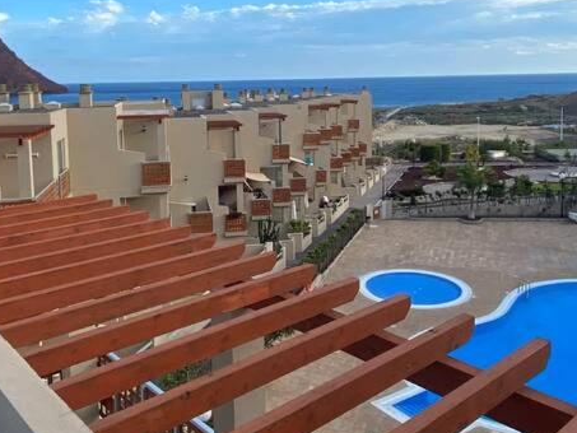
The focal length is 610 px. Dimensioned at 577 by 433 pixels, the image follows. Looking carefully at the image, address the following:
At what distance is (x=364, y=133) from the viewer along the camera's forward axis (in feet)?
142

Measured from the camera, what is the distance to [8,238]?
5.69 meters

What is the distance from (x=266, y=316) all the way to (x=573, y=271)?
75.3ft

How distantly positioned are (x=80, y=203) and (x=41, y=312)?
4175mm

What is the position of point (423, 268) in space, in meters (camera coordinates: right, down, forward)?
(5.34, 1.90, 24.76)

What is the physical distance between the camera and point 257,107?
30.1 metres

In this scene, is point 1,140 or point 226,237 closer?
point 1,140

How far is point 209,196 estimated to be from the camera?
80.3 ft

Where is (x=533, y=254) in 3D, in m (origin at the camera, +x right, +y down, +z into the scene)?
(10.31, 1.43, 26.40)

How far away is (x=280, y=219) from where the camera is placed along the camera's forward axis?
27.8 metres

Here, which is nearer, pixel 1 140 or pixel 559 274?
pixel 1 140

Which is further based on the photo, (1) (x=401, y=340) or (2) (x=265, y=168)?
(2) (x=265, y=168)

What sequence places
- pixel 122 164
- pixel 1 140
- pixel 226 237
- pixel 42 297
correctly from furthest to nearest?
pixel 226 237 → pixel 122 164 → pixel 1 140 → pixel 42 297

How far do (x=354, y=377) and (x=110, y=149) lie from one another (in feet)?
62.6

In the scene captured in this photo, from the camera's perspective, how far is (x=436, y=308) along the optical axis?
2067 cm

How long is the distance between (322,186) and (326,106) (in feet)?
15.8

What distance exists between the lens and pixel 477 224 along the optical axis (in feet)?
104

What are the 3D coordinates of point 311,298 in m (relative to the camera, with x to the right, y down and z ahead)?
(0.15, 0.51, 4.08)

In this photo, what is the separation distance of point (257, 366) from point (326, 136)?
31.0m

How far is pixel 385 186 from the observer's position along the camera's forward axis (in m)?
39.7

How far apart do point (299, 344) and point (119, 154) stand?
1853 centimetres

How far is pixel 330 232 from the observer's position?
29057 millimetres

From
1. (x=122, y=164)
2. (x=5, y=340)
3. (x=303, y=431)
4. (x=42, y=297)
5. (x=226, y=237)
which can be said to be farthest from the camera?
(x=226, y=237)
